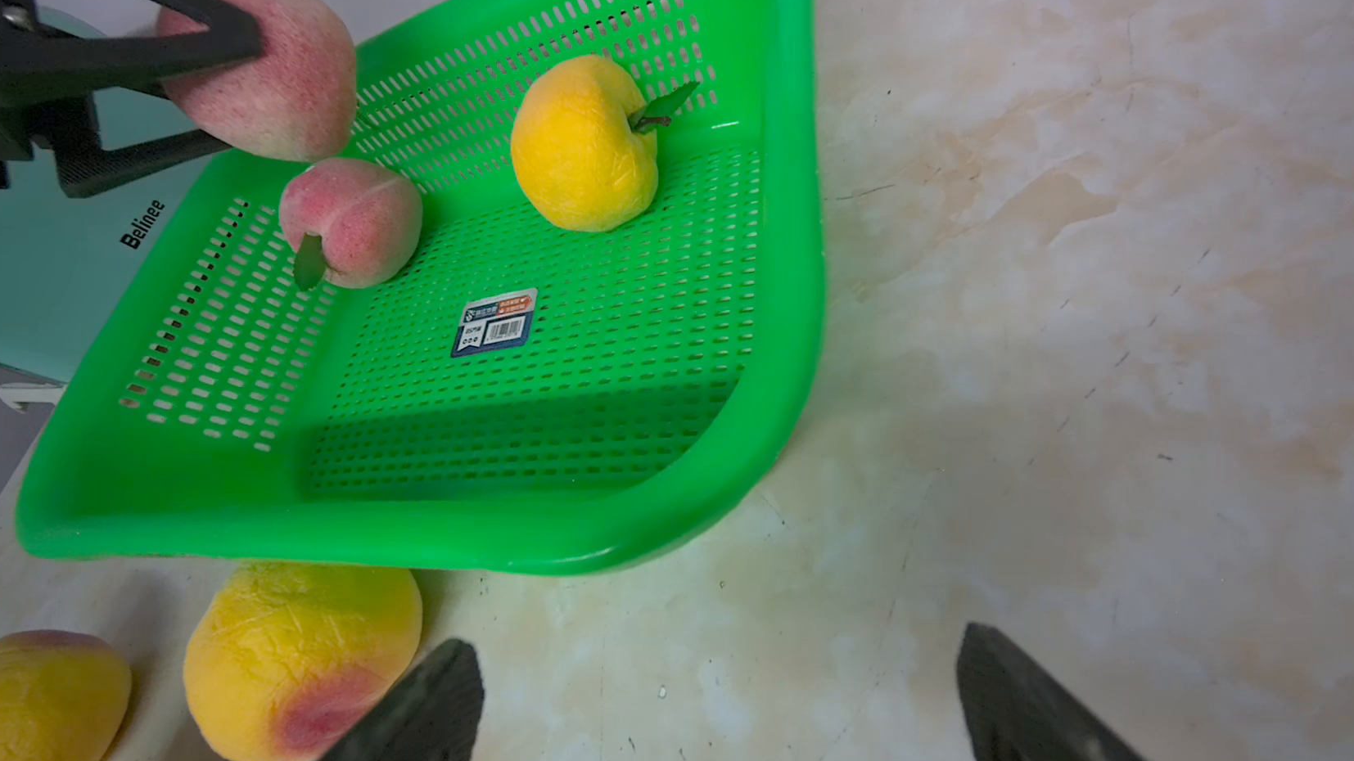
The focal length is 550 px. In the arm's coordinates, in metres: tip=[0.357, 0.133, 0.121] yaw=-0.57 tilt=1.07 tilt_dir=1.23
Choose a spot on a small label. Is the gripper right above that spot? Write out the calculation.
Small label: at (494, 322)
Going straight down, the gripper lands at: (848, 694)
Offset right in the image ≈ -0.178 m
Offset up in the image ≈ 0.172 m
Image right, in the arm's axes = (cos(yaw), sin(yaw)) = (cos(-0.57), sin(-0.57)) = (0.842, -0.540)
Image up, in the arm's axes = (-sin(yaw), cos(yaw)) = (0.540, 0.842)
Move = offset right * image right + offset up * image up = -0.178 * (0.842, -0.540) + 0.172 * (0.540, 0.842) = (-0.057, 0.241) m
Goal = tip + move = (0.357, 0.133) + (-0.057, 0.241) = (0.300, 0.374) m
Length of the move = sqrt((-0.057)^2 + 0.241^2) = 0.248 m
Lined up (within 0.02 m)? 0.248 >= 0.02, so no
